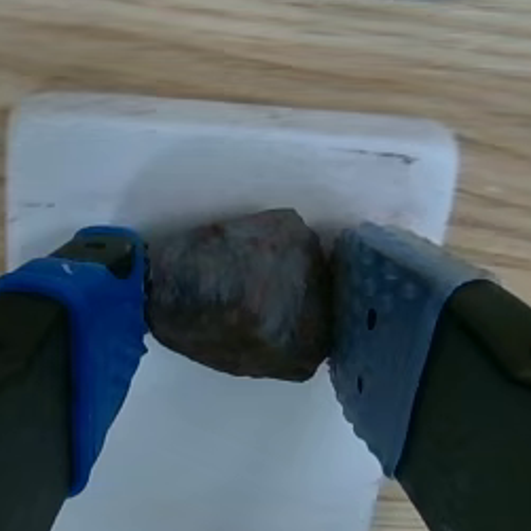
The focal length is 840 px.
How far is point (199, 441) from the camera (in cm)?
12.7
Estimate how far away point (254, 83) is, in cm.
11.5
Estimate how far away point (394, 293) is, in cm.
11.1
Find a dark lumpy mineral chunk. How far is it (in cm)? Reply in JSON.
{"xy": [237, 299], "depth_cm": 12.3}
